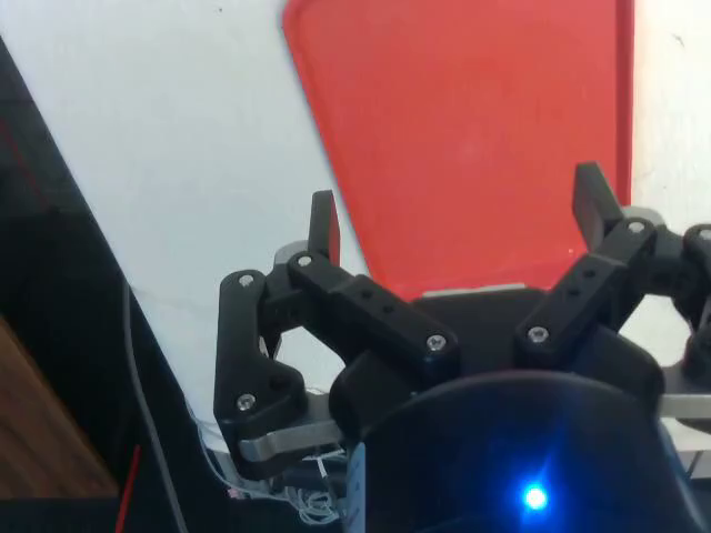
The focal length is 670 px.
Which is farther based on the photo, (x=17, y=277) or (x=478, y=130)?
(x=17, y=277)

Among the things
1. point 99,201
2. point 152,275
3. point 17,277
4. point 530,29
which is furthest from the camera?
point 17,277

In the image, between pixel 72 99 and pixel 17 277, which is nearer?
pixel 72 99

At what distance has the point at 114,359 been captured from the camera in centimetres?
151.2

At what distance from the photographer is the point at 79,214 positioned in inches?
70.39

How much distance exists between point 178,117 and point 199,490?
2.758 ft

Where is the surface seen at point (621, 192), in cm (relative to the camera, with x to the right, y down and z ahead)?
(24.6, -8.0, 63.5)

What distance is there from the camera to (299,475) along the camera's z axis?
1.01 meters

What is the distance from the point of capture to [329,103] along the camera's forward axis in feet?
1.88

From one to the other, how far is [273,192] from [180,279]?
16.7 cm

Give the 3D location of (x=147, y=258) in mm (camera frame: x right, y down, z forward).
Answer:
(-222, -21, 715)

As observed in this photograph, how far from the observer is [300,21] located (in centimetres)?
52.2

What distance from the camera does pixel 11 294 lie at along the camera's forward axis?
64.14 inches

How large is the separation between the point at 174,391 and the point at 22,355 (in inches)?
17.03

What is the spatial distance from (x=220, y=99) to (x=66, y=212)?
53.29 inches

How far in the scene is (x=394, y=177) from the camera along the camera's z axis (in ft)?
2.07

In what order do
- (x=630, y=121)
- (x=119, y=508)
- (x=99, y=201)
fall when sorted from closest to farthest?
(x=630, y=121)
(x=99, y=201)
(x=119, y=508)

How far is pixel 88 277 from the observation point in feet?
5.42

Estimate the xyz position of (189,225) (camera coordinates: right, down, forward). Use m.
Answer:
(-0.169, -0.053, 0.681)

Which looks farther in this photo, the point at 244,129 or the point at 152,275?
the point at 152,275

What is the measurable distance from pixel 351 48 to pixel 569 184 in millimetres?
244

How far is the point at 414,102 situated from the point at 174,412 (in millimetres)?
943

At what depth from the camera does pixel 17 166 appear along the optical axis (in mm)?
1622
